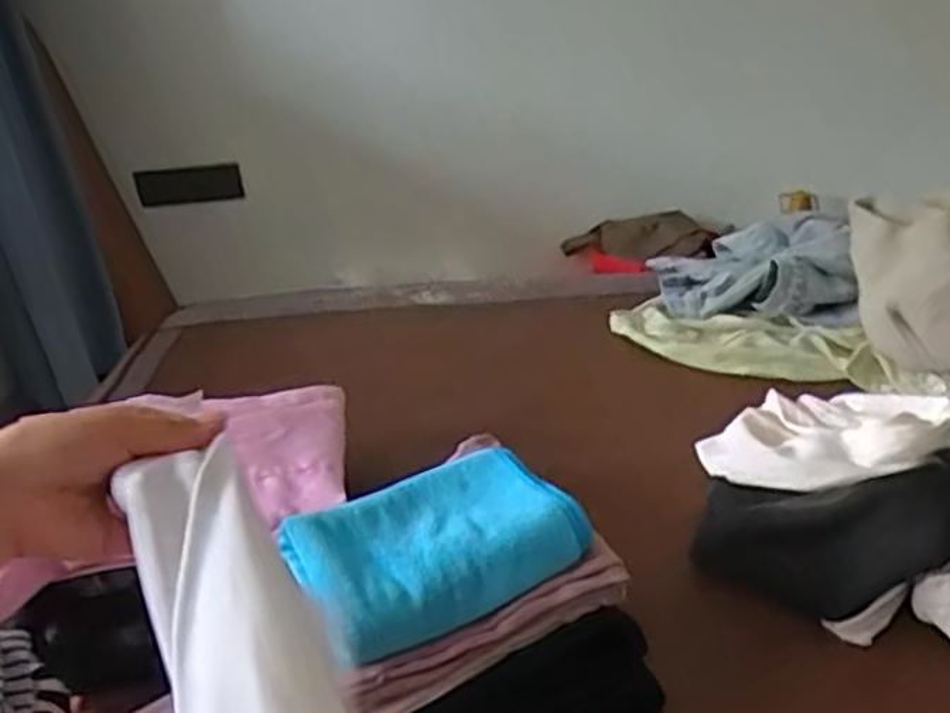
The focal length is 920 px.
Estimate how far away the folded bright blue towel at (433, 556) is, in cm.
62.7
